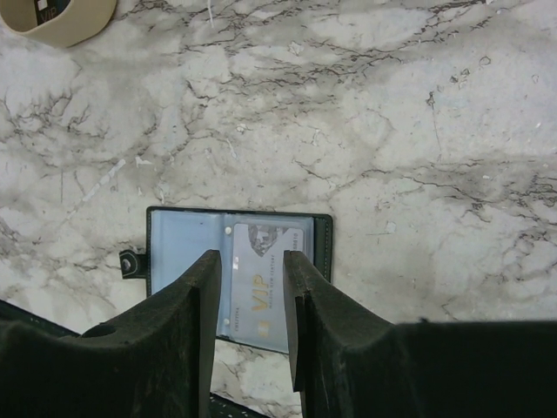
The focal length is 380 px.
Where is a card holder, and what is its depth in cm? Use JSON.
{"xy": [250, 235], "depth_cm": 27.5}
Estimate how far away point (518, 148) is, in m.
0.218
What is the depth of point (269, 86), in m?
0.275
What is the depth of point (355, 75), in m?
0.251
